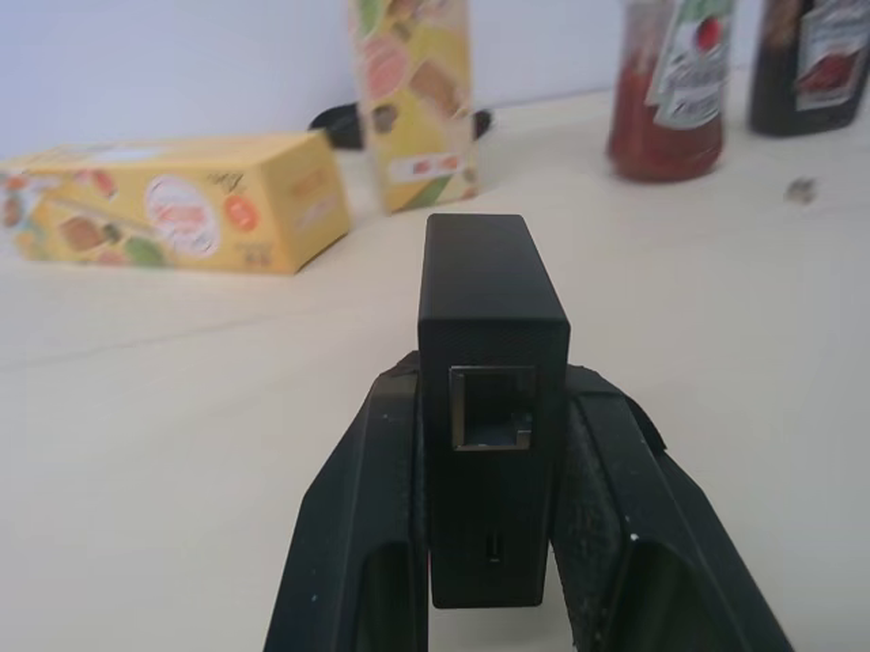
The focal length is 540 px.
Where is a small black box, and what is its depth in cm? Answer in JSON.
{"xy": [494, 326], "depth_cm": 6.9}
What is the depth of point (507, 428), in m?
0.073
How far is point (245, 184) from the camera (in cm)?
26.2
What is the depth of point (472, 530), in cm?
7.9
